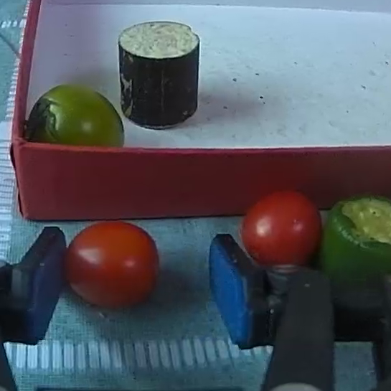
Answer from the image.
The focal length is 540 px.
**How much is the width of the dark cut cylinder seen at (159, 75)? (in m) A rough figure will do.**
Width-wise, the dark cut cylinder seen at (159, 75) comes in at 0.03 m.

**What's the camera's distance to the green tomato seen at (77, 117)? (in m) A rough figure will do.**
The depth of the green tomato seen at (77, 117) is 0.18 m.

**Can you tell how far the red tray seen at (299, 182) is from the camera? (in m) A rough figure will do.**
The range from the camera to the red tray seen at (299, 182) is 0.18 m.

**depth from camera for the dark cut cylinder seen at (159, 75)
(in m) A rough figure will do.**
In this image, the depth of the dark cut cylinder seen at (159, 75) is roughly 0.21 m.

